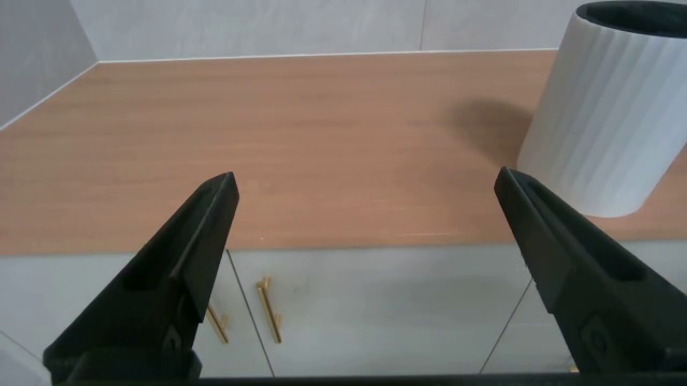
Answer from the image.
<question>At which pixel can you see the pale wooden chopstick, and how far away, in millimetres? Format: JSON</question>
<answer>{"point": null, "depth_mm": null}</answer>
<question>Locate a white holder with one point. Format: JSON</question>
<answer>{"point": [612, 107]}</answer>
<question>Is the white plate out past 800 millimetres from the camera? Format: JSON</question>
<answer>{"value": null}</answer>
